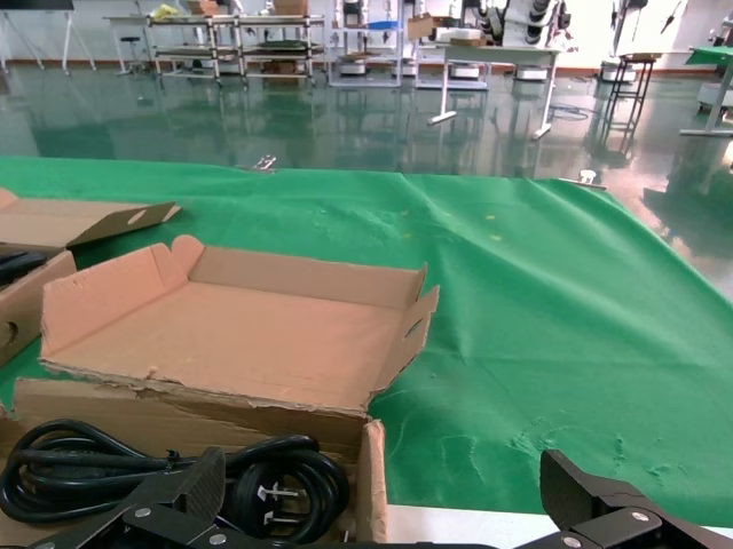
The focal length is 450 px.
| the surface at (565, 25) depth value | 2.623 m |
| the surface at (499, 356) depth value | 0.358 m |
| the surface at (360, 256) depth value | 0.492 m |
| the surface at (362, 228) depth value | 0.547 m |
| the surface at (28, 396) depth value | 0.288 m |
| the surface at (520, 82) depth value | 4.214 m |
